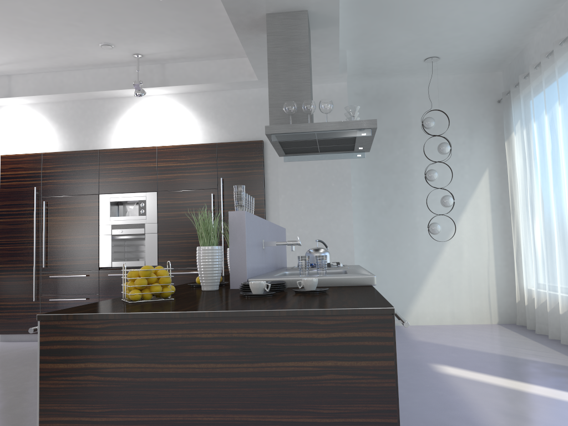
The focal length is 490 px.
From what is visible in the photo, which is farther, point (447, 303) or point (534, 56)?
point (447, 303)

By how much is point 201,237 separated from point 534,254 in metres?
4.58

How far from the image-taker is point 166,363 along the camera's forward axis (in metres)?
1.72

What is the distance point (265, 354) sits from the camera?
169 centimetres

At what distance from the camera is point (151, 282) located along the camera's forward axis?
7.26 ft

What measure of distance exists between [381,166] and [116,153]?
364 centimetres

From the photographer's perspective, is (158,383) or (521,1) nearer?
(158,383)

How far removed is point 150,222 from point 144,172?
2.17ft

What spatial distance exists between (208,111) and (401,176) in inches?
111

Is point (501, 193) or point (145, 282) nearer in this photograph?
point (145, 282)

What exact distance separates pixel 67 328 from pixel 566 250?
495 cm

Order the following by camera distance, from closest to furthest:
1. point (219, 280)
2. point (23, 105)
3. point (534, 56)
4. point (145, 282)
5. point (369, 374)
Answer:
1. point (369, 374)
2. point (145, 282)
3. point (219, 280)
4. point (534, 56)
5. point (23, 105)

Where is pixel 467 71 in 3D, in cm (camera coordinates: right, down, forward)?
(258, -198, 689)

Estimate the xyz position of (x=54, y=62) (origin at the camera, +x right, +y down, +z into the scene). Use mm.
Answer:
(-2855, -1870, 6107)

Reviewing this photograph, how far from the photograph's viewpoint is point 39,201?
6.56m

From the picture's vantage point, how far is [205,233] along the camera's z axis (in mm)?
2786

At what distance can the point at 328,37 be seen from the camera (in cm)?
497

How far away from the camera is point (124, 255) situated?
6370 mm

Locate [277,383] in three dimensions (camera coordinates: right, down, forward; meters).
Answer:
(-0.02, 0.58, 1.68)

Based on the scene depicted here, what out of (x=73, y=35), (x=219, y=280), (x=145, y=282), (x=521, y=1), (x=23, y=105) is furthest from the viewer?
(x=23, y=105)

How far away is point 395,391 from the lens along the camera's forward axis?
1.63 meters

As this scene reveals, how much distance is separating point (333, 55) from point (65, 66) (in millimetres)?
3430

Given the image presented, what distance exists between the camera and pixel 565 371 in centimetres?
408
